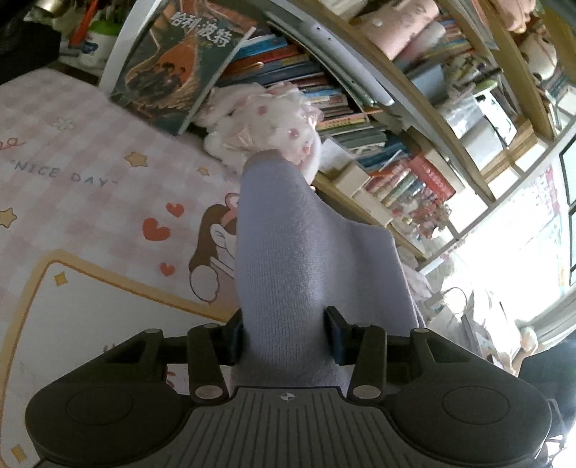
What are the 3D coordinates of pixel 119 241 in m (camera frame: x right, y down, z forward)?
(-0.170, -0.007, 0.231)

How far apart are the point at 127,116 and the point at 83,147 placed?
12.6 centimetres

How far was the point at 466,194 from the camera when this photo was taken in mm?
695

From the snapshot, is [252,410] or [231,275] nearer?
[252,410]

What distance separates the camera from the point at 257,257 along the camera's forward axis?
0.139 meters

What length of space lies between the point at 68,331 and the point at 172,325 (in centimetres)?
9.6

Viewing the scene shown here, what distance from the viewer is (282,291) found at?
5.02 inches

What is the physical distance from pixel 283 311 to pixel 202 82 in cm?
38.5

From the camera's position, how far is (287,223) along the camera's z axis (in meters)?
0.154

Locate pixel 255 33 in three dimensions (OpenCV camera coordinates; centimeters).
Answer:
(-6.4, -40.7, 38.6)

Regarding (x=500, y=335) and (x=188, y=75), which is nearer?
(x=188, y=75)

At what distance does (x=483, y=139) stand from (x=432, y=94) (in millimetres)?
175

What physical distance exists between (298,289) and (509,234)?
59.62 inches

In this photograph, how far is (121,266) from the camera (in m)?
0.218

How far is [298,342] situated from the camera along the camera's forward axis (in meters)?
0.114

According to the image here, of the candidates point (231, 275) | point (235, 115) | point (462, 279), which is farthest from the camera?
point (462, 279)

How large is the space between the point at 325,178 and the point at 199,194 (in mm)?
331

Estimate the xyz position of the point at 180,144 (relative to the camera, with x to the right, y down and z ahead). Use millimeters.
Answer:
(-180, -173, 396)

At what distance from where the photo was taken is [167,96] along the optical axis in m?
0.350

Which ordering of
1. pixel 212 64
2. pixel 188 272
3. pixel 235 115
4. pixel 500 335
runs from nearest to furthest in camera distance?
pixel 188 272, pixel 212 64, pixel 235 115, pixel 500 335

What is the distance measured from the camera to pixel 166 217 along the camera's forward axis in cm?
29.1

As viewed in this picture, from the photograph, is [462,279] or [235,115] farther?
[462,279]

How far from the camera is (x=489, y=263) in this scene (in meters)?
1.215
